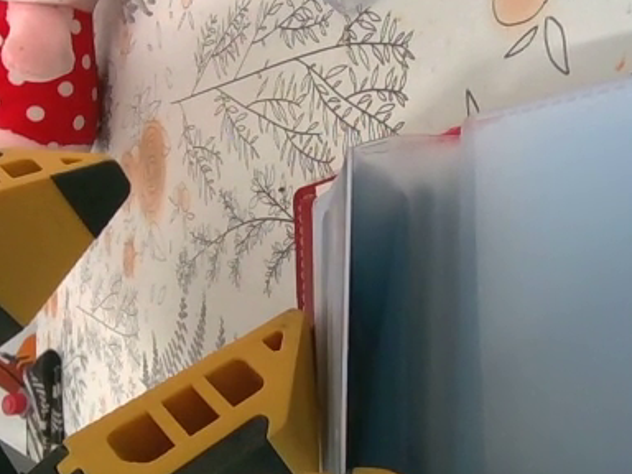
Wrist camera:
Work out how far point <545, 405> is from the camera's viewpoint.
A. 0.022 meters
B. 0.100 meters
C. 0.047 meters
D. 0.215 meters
B
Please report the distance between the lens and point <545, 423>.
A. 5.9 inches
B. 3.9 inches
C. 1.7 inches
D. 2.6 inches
B
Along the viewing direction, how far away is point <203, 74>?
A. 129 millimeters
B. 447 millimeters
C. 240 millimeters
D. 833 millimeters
C
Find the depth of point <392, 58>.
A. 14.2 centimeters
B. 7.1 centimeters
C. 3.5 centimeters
A
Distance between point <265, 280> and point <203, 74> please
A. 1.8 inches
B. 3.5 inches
B
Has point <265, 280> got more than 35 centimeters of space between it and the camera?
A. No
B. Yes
A
